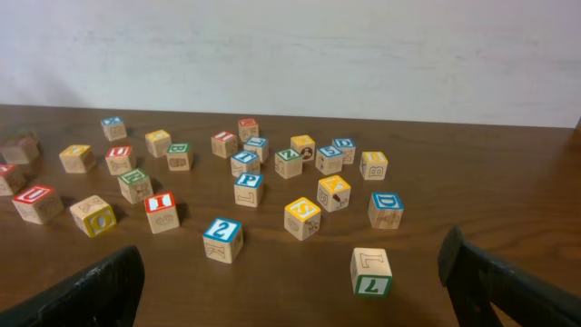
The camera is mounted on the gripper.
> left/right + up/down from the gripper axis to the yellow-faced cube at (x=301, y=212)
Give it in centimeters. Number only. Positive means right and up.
(1.4, -10.6)
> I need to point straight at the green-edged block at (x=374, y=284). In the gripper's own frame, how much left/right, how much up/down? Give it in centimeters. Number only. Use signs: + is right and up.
(7.4, -13.1)
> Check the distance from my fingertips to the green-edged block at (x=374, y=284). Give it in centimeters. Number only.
19.0
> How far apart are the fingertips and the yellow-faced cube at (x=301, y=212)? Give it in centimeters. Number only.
21.8
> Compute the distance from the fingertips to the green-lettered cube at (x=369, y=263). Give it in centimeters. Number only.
18.4
